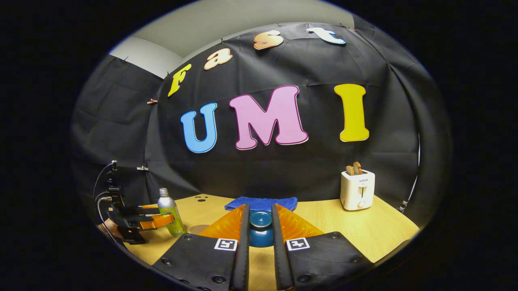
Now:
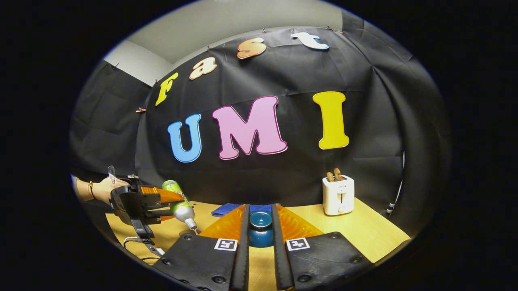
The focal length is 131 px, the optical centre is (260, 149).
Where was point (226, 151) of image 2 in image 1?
[244, 141]
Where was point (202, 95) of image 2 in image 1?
[217, 84]
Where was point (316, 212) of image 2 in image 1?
[334, 207]
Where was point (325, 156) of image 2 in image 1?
[345, 149]
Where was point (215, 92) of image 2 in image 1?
[232, 81]
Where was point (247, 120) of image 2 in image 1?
[267, 109]
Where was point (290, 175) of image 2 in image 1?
[310, 167]
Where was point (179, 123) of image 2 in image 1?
[194, 113]
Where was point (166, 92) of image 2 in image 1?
[179, 83]
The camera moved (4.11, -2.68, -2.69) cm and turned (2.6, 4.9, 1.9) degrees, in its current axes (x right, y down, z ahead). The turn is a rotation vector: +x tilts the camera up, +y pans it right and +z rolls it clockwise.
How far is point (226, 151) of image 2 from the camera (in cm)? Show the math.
In image 1: (244, 141)
Lens distortion: small
Without the rotation = (244, 141) rotated by (-2.6, -4.9, -1.9) degrees = (232, 148)
Shift in x = 232 - 226 = 6 px, too small to triangulate
Depth: about 71.0 cm
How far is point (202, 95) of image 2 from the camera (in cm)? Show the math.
In image 1: (217, 84)
Lens distortion: too large to triangulate
Depth: about 80.6 cm
